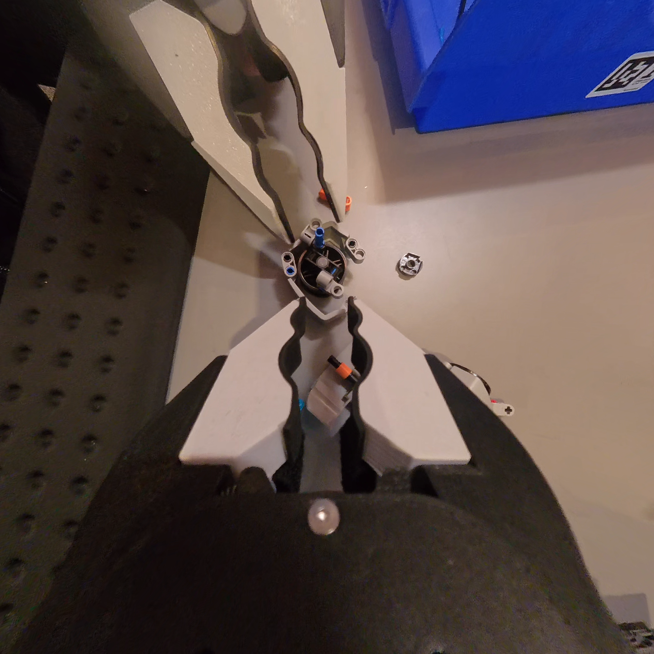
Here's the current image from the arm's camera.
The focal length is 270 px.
Question: Could you estimate how far the spot at pixel [269, 145] is from the camera? Roughly is fine.
Answer: Roughly 20 cm

Question: how about the spot at pixel [462, 212], is it farther than 15 cm from the camera
Answer: Yes

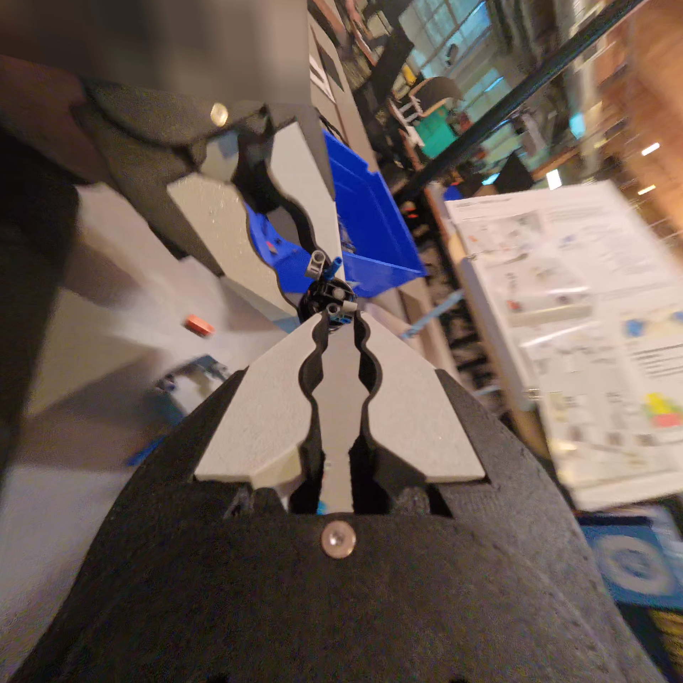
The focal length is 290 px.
Question: Could you estimate how far the spot at pixel [600, 117] is from the camera? Roughly is fine.
Answer: Roughly 496 cm

Question: how about the spot at pixel [263, 165], is it farther than 34 cm from the camera
Answer: No

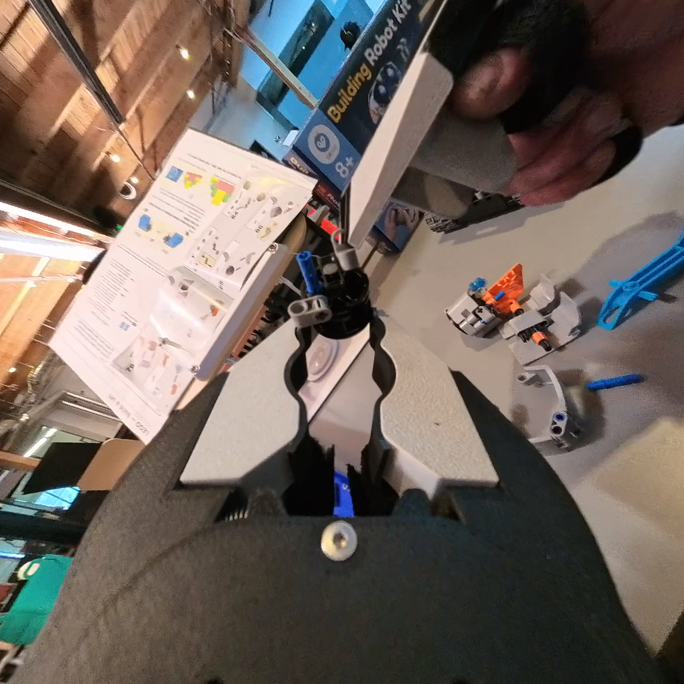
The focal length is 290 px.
Question: Could you estimate how far the spot at pixel [537, 330] is from the camera? Roughly is fine.
Answer: Roughly 22 cm

Question: how about the spot at pixel [385, 77], is it farther than 24 cm from the camera
Answer: Yes

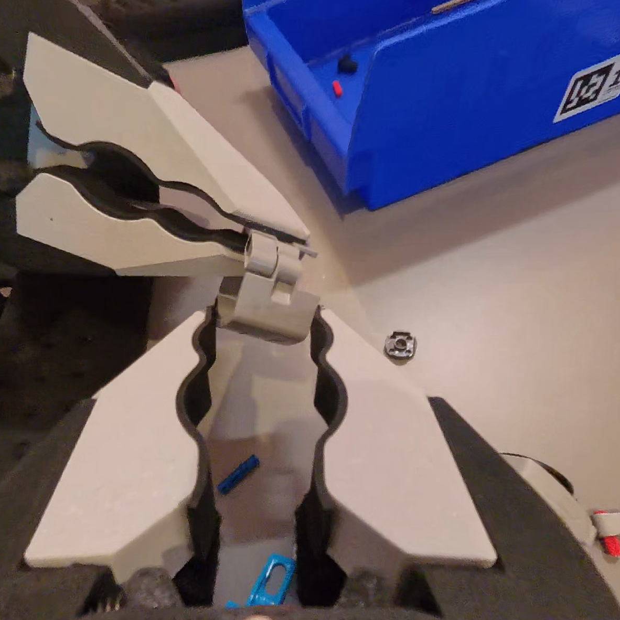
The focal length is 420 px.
Question: Could you estimate how far the spot at pixel [159, 247] is from the camera? Roughly is fine.
Answer: Roughly 14 cm

Question: how about the spot at pixel [279, 236], is it farther than 6 cm from the camera
Answer: Yes

